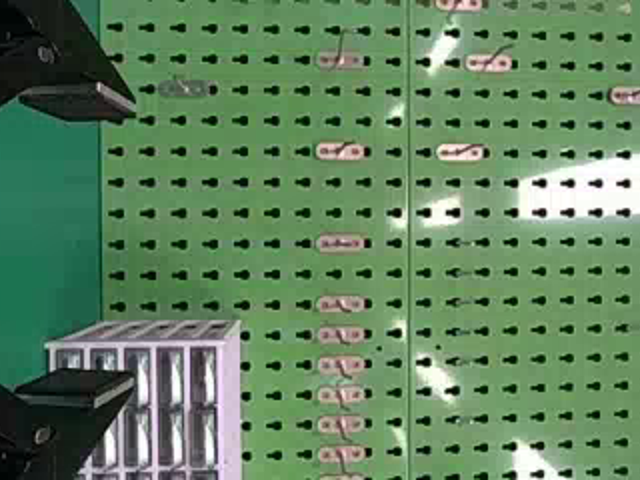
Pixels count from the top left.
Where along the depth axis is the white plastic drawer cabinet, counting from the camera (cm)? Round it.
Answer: Maybe 54 cm.
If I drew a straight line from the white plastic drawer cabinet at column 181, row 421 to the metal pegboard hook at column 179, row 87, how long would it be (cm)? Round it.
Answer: Roughly 49 cm.
